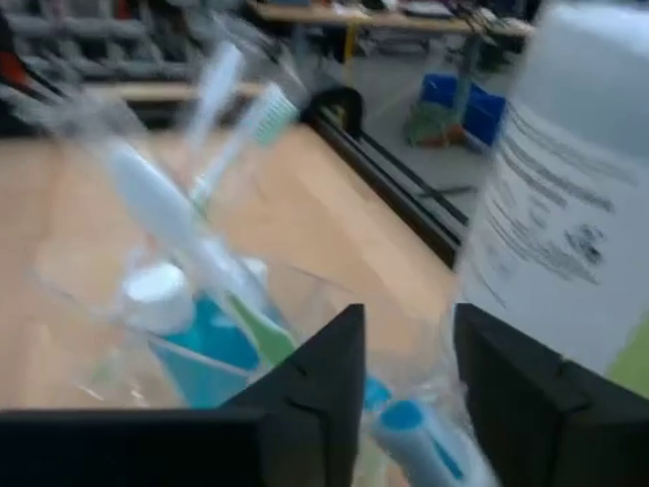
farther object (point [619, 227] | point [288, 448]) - Point [619, 227].
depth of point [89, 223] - 0.4m.
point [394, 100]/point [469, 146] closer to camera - Point [469, 146].
